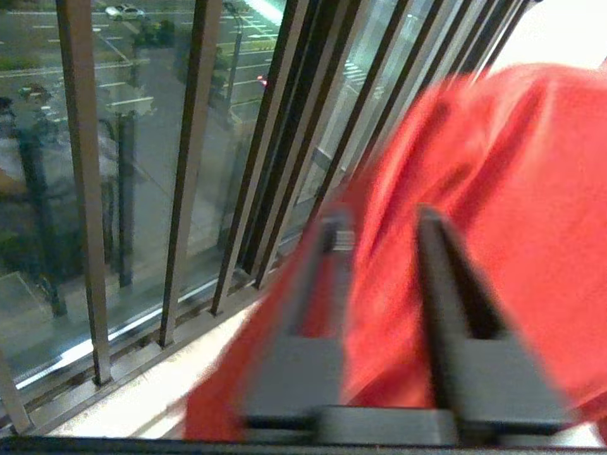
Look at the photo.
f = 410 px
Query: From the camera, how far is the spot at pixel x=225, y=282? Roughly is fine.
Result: It's 0.87 m away.
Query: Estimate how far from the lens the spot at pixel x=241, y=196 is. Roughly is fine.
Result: Close to 0.75 m.
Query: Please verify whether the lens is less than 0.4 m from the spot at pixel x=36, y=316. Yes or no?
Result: no
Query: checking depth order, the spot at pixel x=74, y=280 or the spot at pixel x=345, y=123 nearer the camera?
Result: The spot at pixel x=74, y=280 is closer.
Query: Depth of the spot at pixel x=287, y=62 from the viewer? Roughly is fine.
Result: 0.57 m or so.
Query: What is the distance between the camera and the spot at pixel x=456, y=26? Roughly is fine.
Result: 0.87 m.
